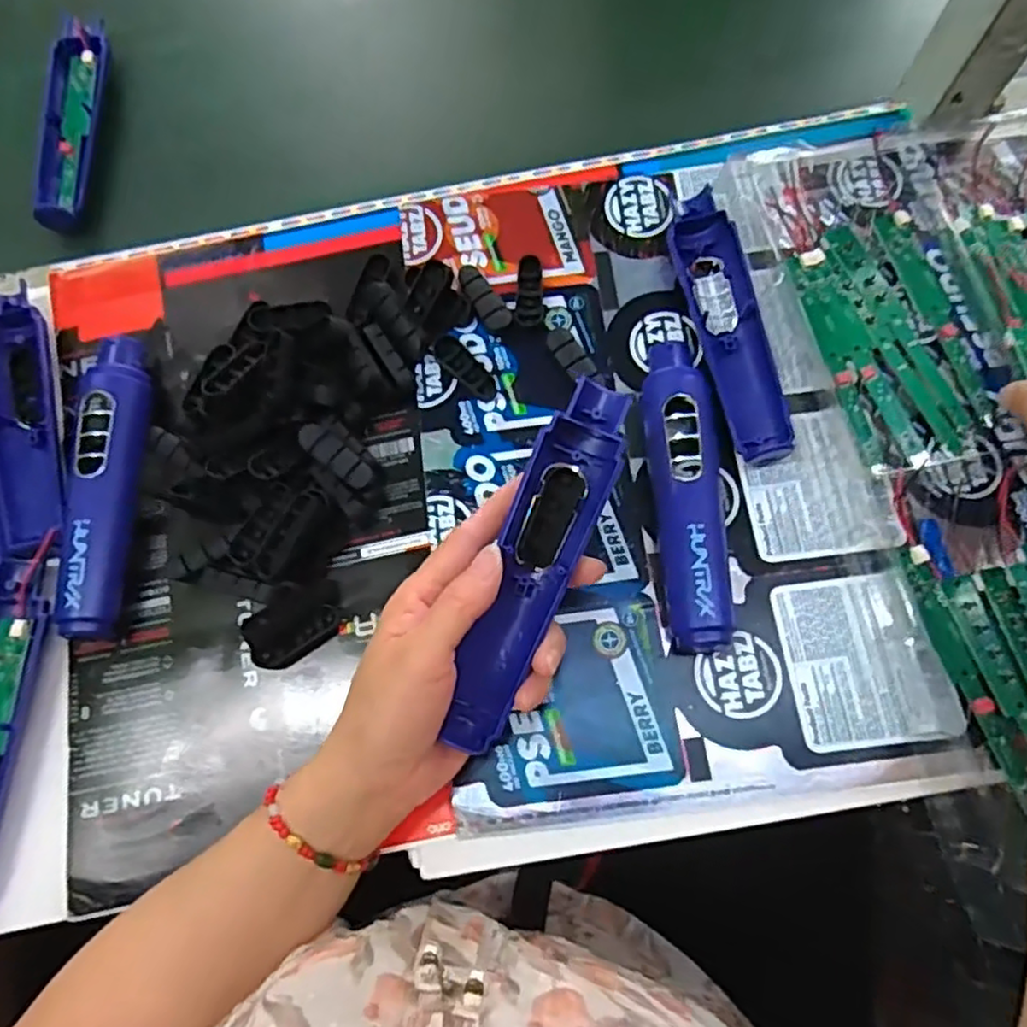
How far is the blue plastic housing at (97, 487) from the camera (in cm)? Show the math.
Endpoints: (122, 336), (81, 639)
True span ≈ 16.9 cm
Span in the image = √((122 − 81)² + (639 − 336)²) = 306 px
Focal length ≈ 690 px
Distance from the camera = focal length × true span / span in the image = 690 × 16.9 / 306 = 38.1 cm
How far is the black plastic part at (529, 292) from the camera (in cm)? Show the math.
Endpoints: (529, 255), (529, 328)
True span ≈ 4.4 cm
Span in the image = 328 − 255 = 73 px
Distance from the camera = focal length × true span / span in the image = 690 × 4.4 / 73 = 41.6 cm
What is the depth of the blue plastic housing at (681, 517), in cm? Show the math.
Endpoints: (669, 342), (704, 654)
True span ≈ 16.7 cm
Span in the image = √((704 − 669)² + (654 − 342)²) = 314 px
Distance from the camera = focal length × true span / span in the image = 690 × 16.7 / 314 = 36.7 cm
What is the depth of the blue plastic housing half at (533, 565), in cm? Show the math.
Endpoints: (609, 389), (447, 746)
True span ≈ 17.9 cm
Span in the image = √((609 − 447)² + (746 − 389)²) = 392 px
Distance from the camera = focal length × true span / span in the image = 690 × 17.9 / 392 = 31.5 cm
